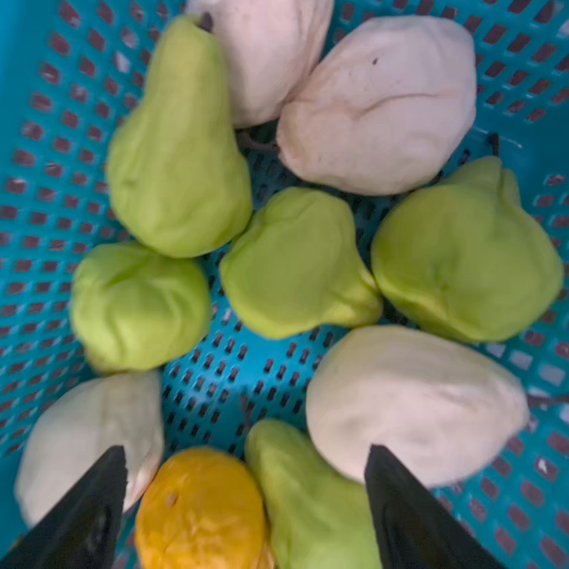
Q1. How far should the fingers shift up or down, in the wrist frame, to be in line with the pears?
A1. Looks like 1.2 inches up.

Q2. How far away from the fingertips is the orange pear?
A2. The orange pear is 3.7 inches away.

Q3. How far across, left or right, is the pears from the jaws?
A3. 0.8 inches right, more or less.

